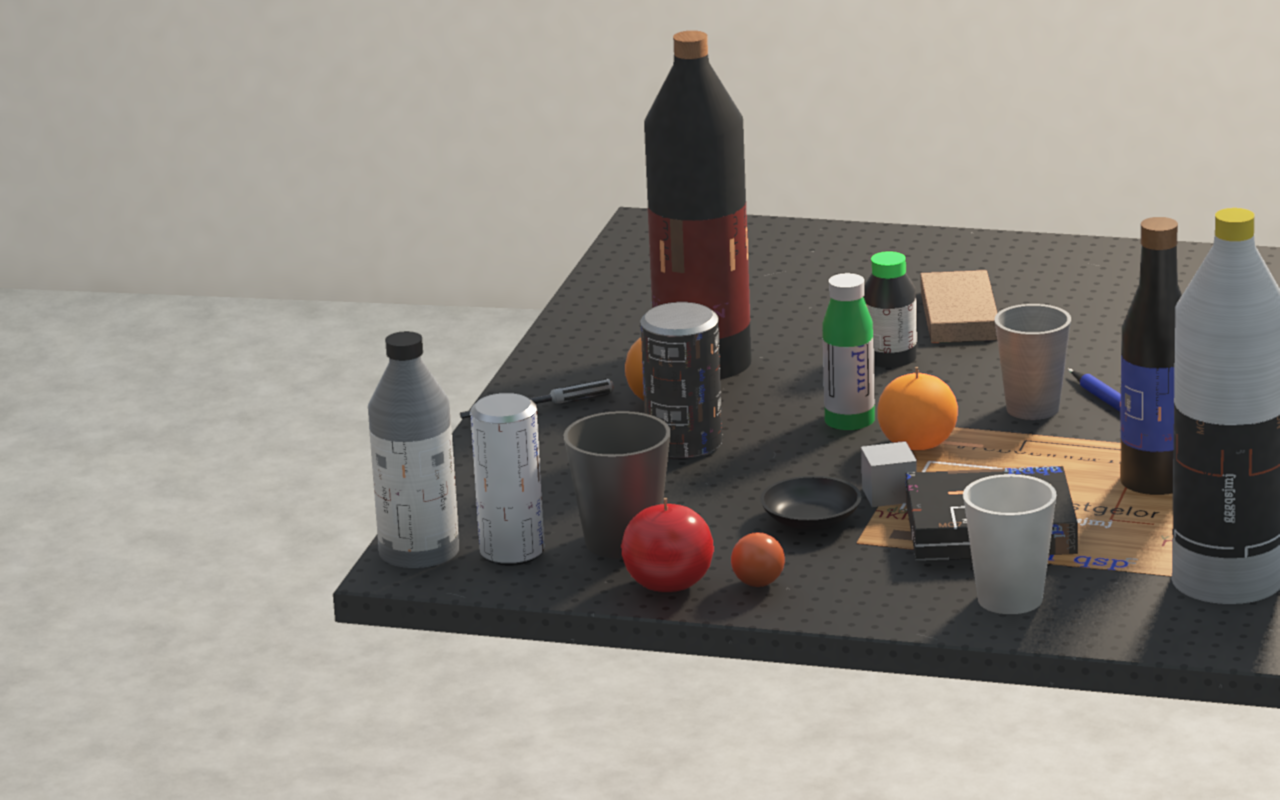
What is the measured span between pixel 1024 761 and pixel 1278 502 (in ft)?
5.287

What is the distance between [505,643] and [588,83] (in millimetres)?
1126

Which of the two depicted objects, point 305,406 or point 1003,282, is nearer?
point 1003,282

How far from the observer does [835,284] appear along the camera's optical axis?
11.136 feet

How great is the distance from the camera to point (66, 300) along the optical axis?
19.969 feet

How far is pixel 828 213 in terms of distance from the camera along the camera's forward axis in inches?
229.00

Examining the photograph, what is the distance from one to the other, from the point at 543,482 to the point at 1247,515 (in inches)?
24.62

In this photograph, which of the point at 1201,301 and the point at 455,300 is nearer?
the point at 1201,301

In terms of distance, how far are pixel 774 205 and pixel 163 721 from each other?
4.691 ft

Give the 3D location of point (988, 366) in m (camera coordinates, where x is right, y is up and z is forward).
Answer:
(0.312, 0.030, 3.547)

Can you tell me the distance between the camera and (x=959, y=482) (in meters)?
3.262

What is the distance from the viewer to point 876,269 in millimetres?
3529

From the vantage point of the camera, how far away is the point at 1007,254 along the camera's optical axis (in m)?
3.785

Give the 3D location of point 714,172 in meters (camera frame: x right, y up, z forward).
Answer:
(0.065, 0.199, 3.465)

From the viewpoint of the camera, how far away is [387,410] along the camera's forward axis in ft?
10.426

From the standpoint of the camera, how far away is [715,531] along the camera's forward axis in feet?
10.713

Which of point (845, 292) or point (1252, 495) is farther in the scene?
point (845, 292)

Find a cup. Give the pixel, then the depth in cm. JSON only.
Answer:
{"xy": [616, 473], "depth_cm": 318.4}
